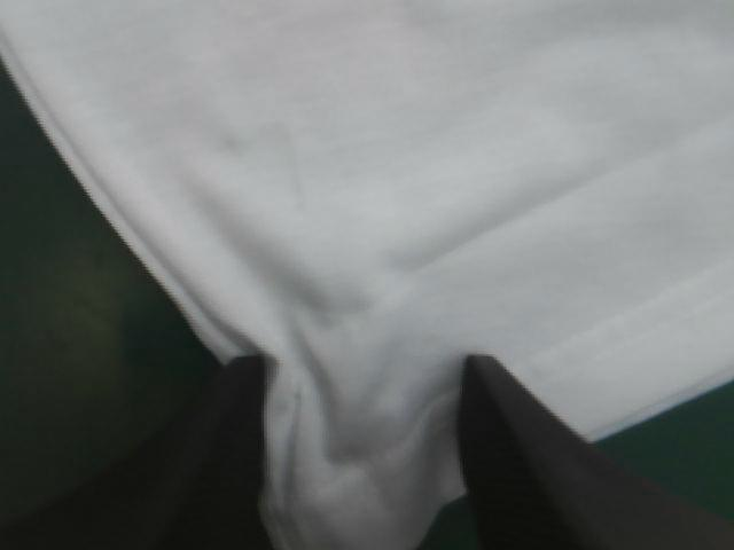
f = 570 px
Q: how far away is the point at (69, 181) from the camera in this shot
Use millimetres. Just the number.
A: 108
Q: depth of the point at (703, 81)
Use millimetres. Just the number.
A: 111
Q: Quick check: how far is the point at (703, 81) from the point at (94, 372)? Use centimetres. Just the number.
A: 13.3
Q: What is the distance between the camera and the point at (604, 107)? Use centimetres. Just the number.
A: 11.1
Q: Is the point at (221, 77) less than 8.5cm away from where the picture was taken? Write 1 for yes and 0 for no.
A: 0
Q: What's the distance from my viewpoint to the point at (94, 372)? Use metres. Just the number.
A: 0.115
